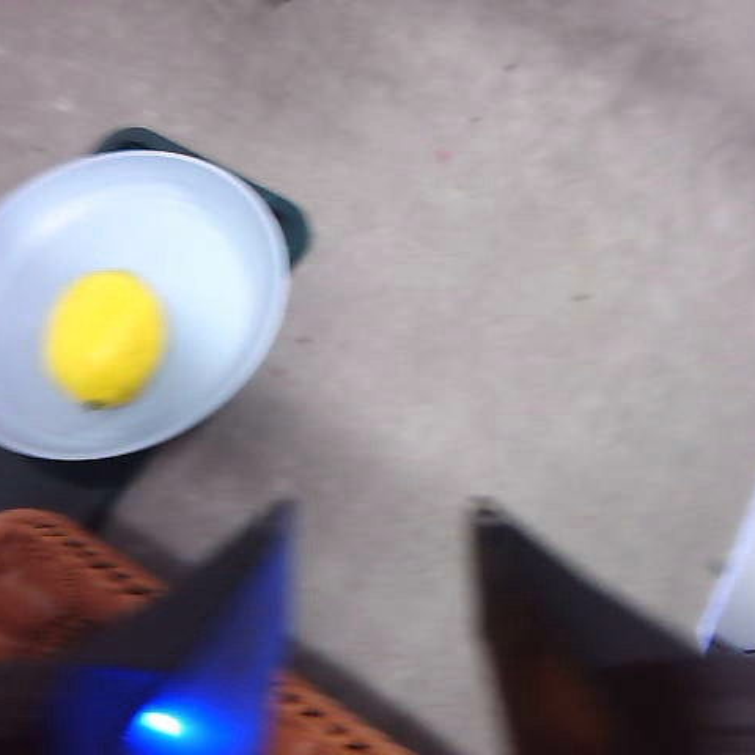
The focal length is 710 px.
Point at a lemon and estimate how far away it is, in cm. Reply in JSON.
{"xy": [106, 329], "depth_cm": 37.5}
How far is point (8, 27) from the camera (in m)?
0.550
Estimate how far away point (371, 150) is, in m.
0.479
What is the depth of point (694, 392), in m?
0.394
